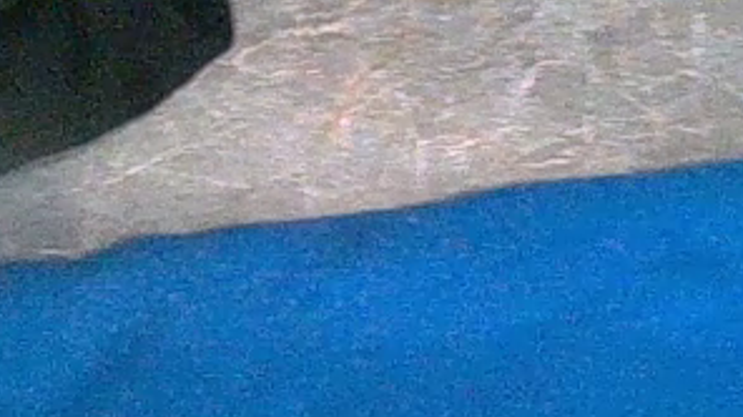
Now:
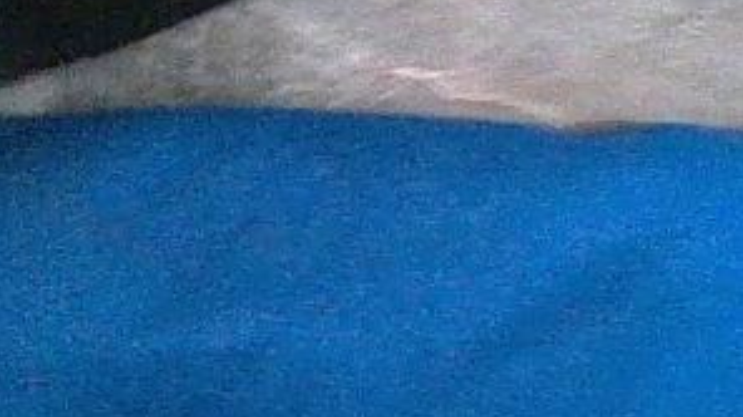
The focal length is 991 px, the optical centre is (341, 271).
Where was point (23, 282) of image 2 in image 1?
out of view
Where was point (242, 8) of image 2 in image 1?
out of view
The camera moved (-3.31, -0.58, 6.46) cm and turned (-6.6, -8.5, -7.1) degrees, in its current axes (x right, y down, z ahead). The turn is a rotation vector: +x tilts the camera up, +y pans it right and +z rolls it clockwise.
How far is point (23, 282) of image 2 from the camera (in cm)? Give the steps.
In image 1: out of view, so can't triangulate
Estimated depth: about 12.8 cm
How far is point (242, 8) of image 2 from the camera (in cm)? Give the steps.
In image 1: out of view, so can't triangulate
Estimated depth: about 13.0 cm
